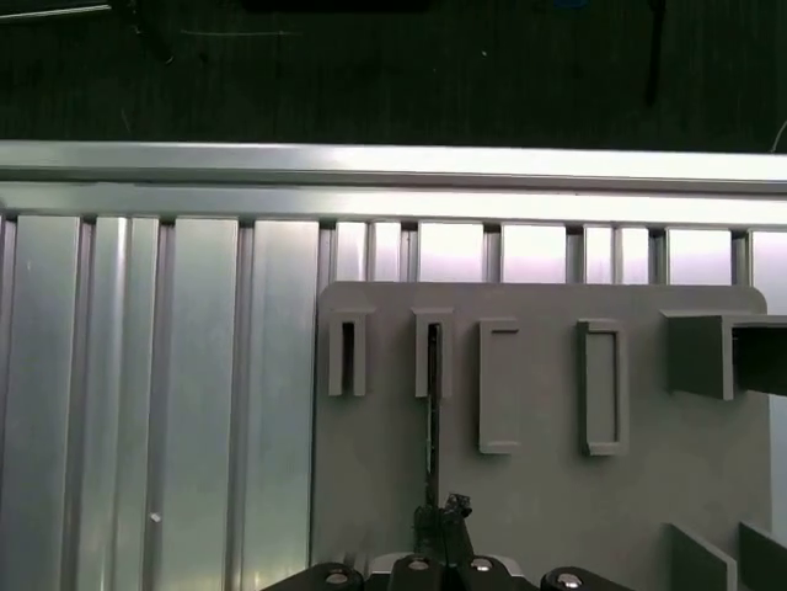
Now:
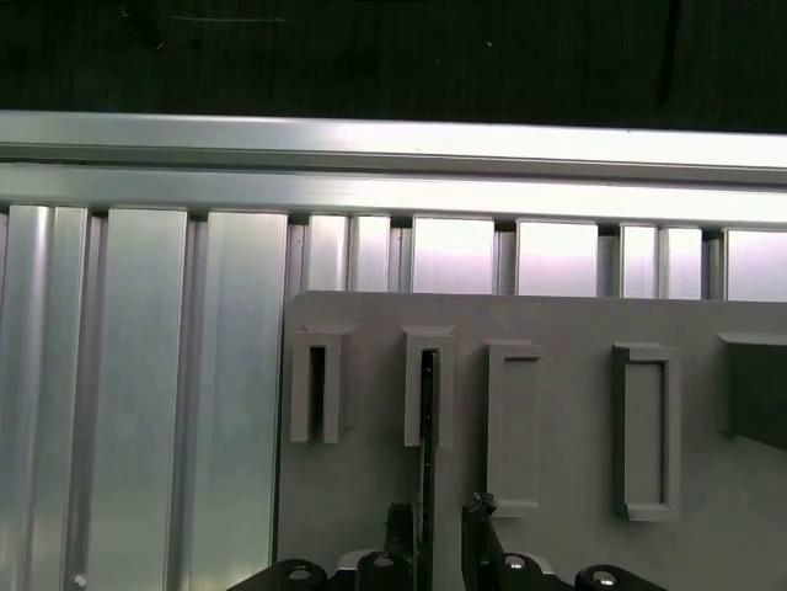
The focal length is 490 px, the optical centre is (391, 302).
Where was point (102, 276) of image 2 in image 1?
[171, 273]
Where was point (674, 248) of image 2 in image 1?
[626, 244]
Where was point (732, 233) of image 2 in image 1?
[672, 231]
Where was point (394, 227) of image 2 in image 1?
[403, 230]
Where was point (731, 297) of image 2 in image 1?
[672, 282]
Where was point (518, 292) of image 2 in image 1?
[503, 280]
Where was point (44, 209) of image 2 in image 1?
[124, 220]
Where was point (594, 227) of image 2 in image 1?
[563, 228]
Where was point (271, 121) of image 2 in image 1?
[304, 147]
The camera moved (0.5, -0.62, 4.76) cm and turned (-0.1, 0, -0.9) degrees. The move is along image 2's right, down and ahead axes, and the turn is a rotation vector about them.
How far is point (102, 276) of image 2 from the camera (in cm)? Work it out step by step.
In image 1: (171, 273)
Lens distortion: small
Without the rotation = (171, 273) rotated by (0.1, 0, 0.9) degrees = (171, 269)
Disparity in x = 171 - 102 = 69 px
Pixels from centre = 171 - 391 = -220 px
Depth = (focal length * move right - pixels from centre * move ahead) / disparity = (490 * 0.5 - (-220) * 4.76) / 69 = (245 - (-1047.2)) / 69 = 1292.2 / 69 = 18.7 cm
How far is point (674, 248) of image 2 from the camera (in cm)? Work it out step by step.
In image 1: (626, 244)
Lens distortion: small
Without the rotation = (626, 244) rotated by (0.1, 0, 0.9) degrees = (627, 247)
Disparity in x = 627 - 674 = -47 px
Pixels from centre = 627 - 391 = 236 px
Depth = (focal length * move right - pixels from centre * move ahead) / disparity = (490 * 0.5 - 236 * 4.76) / (-47) = (245 - 1123.36) / (-47) = -878.36 / (-47) = 18.7 cm
